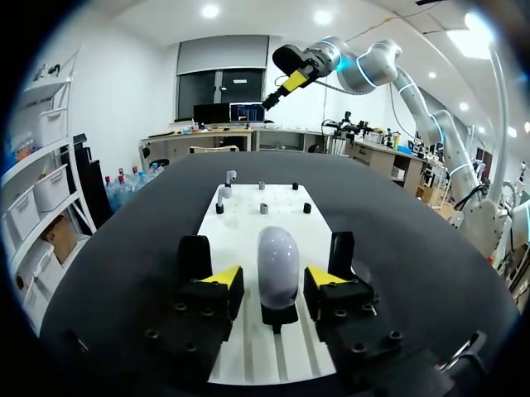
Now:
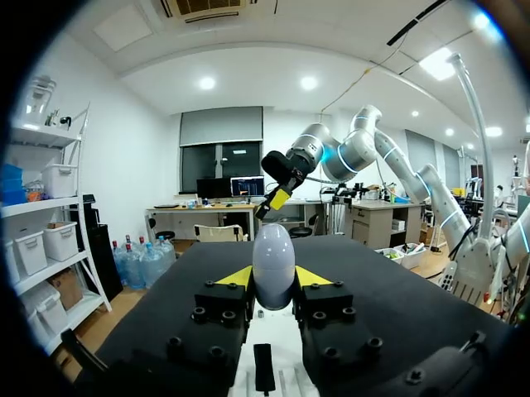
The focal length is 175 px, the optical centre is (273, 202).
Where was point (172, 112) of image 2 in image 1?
[169, 42]
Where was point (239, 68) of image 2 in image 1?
out of view
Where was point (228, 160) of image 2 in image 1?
[227, 89]
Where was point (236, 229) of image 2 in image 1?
[233, 149]
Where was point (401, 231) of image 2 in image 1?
[400, 179]
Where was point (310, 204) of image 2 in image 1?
[310, 134]
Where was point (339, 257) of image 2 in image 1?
[347, 173]
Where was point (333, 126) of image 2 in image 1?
hidden
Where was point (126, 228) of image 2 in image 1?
[119, 161]
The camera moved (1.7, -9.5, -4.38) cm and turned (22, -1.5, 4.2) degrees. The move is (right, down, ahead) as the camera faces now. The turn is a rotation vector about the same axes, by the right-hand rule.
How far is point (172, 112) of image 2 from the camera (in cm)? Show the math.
Same point in image 1: (169, 42)
Lens distortion: too large to triangulate
Estimated depth ≈ 248.2 cm
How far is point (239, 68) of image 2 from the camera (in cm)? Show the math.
Same point in image 1: out of view, so can't triangulate
Estimated depth ≈ 163.6 cm
